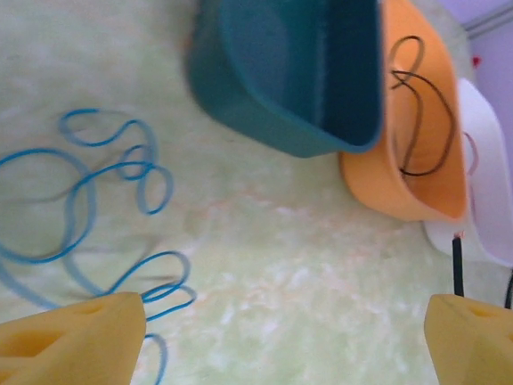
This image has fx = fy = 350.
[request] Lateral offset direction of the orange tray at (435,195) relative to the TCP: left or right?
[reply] right
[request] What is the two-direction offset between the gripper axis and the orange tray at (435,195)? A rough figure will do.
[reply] 0.18m right, 0.14m down
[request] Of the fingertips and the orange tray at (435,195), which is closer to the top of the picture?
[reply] the orange tray at (435,195)
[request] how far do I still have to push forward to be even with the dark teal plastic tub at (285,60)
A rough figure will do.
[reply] 0.27m
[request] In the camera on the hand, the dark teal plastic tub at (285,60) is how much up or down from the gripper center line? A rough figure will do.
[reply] 0.01m up
